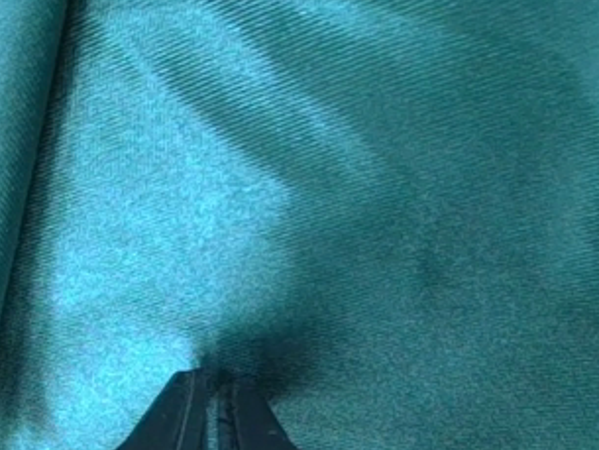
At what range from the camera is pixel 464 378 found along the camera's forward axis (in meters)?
0.13

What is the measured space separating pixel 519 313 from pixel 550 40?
0.127 feet

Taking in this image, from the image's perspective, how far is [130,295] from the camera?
13.9 cm

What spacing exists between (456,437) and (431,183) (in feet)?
0.14

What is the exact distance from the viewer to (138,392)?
0.15 m

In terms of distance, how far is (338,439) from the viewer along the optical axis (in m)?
0.14

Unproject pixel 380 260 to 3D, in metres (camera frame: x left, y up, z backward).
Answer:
(-0.012, -0.005, -0.127)

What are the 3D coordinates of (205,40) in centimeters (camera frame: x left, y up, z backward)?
(1.4, 2.6, -12.1)

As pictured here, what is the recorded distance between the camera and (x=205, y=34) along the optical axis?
0.396ft

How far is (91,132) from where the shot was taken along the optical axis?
131mm

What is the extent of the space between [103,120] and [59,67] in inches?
0.40

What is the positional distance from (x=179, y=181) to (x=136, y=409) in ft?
0.15

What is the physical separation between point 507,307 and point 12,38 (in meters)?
0.08

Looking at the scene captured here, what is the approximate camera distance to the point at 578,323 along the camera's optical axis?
0.12 metres

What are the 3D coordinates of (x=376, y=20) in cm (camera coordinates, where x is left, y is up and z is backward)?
(-1.0, 2.6, -11.4)

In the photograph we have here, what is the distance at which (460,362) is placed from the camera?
0.13m

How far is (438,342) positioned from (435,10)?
0.05m

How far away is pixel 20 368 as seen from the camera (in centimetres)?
15.2
